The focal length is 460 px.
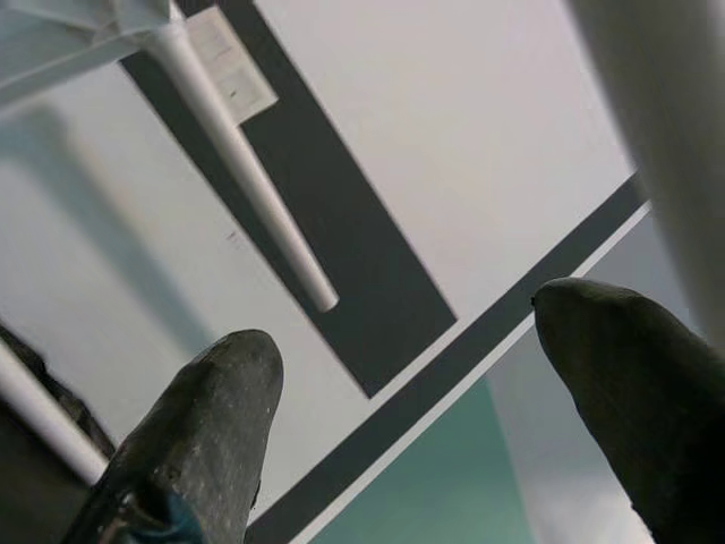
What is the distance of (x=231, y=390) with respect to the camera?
0.074 m

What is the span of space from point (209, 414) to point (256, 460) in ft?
0.088

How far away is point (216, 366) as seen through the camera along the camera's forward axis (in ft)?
0.243

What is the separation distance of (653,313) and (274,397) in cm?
7.4

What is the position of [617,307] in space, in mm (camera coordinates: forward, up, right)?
(76, -7, 43)

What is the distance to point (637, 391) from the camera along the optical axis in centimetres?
7.0

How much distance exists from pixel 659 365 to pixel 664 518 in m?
0.022

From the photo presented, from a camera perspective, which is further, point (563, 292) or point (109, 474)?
point (563, 292)

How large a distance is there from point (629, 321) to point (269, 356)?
6.6cm

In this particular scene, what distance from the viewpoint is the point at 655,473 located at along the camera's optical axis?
0.222ft

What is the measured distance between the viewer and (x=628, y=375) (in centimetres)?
7.2

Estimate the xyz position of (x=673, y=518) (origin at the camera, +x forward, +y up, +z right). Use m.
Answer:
(0.064, -0.035, 0.044)

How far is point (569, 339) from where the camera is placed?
88mm

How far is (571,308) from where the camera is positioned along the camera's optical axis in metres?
0.089

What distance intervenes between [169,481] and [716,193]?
0.205 metres

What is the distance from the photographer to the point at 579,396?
0.087 meters

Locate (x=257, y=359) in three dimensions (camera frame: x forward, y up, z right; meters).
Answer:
(0.087, -0.018, -0.020)

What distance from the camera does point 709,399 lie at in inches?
2.37
